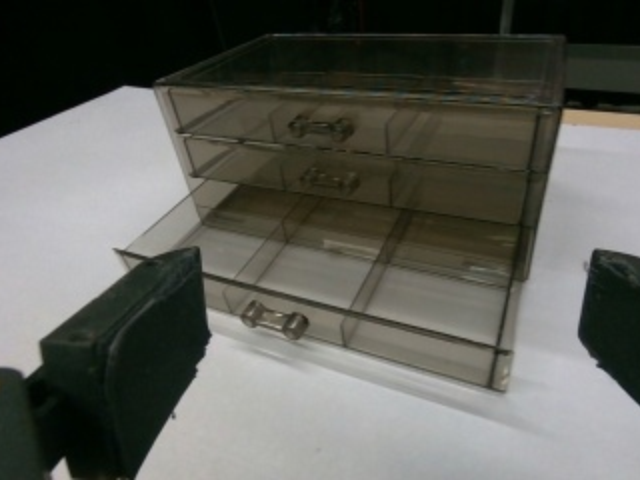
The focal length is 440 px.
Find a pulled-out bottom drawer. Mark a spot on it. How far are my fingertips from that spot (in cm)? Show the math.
Where the fingertips would meet: pixel (387, 273), depth ≈ 11.2 cm
Pulled-out bottom drawer: pixel (377, 279), depth ≈ 25.7 cm
Ahead = object depth - fingertip depth = 25.7 - 11.2 = 14.5 cm
Right of the fingertips ≈ 0.6 cm
Down from the fingertips ≈ 1.4 cm
Distance = √(ahead² + right² + down²) = √(14.5² + 0.6² + 1.4²) = 14.6 cm
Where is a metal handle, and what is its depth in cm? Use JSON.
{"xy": [291, 325], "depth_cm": 21.3}
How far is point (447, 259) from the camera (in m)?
0.266
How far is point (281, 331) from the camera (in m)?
0.217
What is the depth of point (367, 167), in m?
0.243
